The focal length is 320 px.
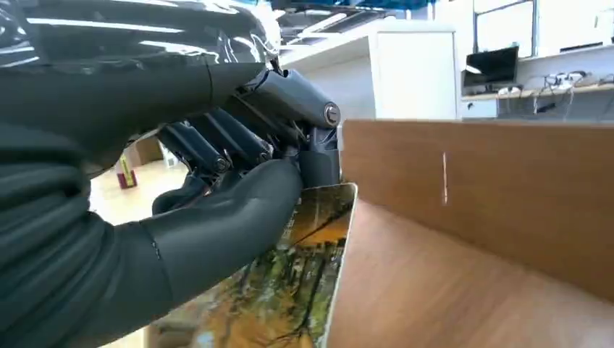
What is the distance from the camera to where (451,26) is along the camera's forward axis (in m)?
0.523

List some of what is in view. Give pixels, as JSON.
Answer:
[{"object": "card", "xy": [289, 279]}]
